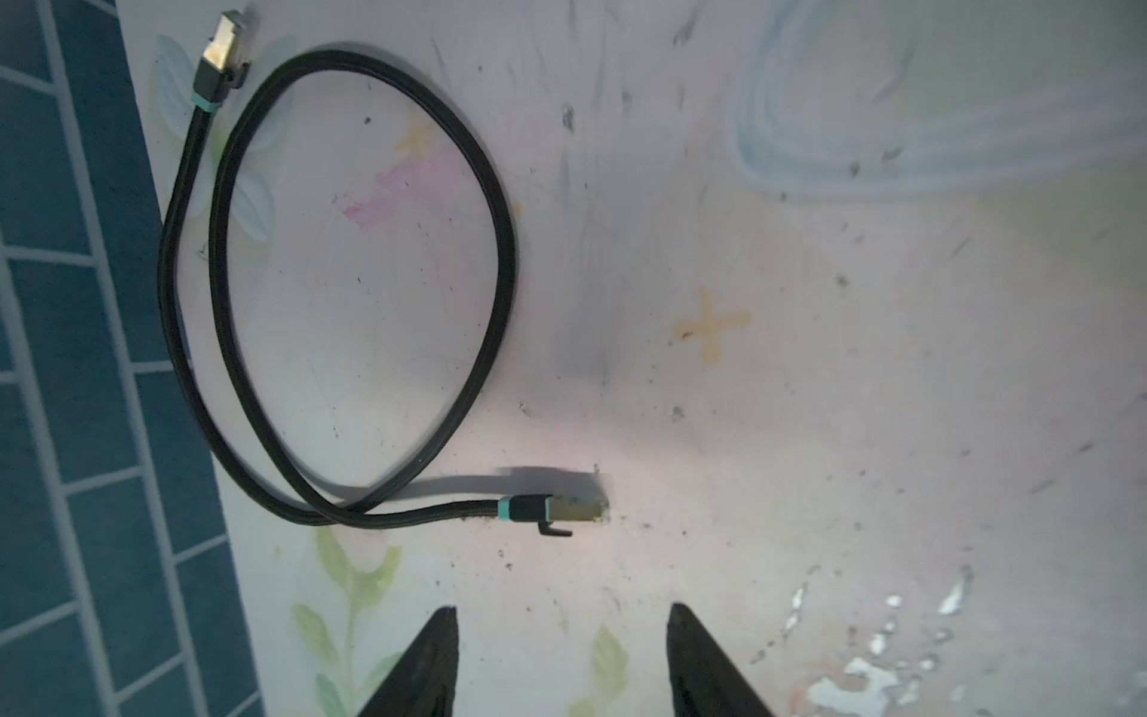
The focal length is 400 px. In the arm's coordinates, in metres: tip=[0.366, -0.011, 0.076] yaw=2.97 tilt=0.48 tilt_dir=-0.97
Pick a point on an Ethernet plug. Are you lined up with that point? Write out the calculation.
Ethernet plug: at (568, 509)
Spot straight below the gripper: (615, 503)
Offset right in the picture ≈ -0.016 m
Offset up in the picture ≈ -0.001 m
Picture right, in the arm's axes = (cos(yaw), sin(yaw)) = (cos(2.97), sin(2.97)) = (-0.985, 0.171)
Picture up, in the arm's axes = (-sin(yaw), cos(yaw)) = (-0.171, -0.985)
Move = offset right × picture right + offset up × picture up = -0.016 × (-0.985, 0.171) + (-0.001) × (-0.171, -0.985) = (0.016, -0.002) m
New position = tip + move = (0.366, -0.011) + (0.016, -0.002) = (0.382, -0.013) m
Length of the move = √(0.016² + (-0.002)²) = 0.016 m
Lined up (within 0.02 m)? 0.016 < 0.02, so yes
